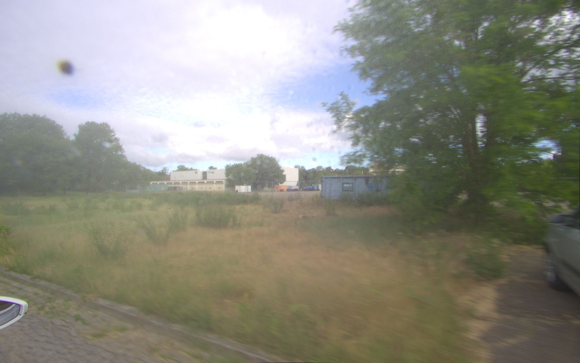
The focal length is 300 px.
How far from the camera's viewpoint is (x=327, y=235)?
7761 mm

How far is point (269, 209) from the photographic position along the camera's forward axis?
1595 cm

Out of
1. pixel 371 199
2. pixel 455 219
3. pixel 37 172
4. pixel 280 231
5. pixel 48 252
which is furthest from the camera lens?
pixel 37 172

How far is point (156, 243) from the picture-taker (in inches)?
306

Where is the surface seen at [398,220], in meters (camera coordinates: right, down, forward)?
(3.15, 0.94, 8.61)

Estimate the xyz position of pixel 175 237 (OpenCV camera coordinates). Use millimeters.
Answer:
(-3256, 1379, 8412)

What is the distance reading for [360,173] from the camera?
17.4 metres

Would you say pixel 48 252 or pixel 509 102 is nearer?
pixel 509 102

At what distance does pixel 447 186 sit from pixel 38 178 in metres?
65.9

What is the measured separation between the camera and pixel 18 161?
51.4m

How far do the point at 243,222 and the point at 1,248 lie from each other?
669 centimetres

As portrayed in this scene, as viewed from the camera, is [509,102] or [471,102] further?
[471,102]

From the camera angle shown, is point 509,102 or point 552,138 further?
point 552,138

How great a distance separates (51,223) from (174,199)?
976cm

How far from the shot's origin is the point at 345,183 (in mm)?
17666

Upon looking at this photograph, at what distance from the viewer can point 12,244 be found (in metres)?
7.00

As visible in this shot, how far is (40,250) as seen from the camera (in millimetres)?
6365

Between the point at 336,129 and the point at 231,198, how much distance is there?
1254cm

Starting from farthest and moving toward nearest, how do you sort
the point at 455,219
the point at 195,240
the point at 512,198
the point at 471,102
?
the point at 455,219, the point at 195,240, the point at 471,102, the point at 512,198

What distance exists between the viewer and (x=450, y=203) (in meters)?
6.75

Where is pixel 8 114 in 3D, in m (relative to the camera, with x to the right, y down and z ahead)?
(-61.63, -15.19, 64.81)

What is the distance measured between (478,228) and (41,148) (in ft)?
221

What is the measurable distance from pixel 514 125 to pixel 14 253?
9510 millimetres
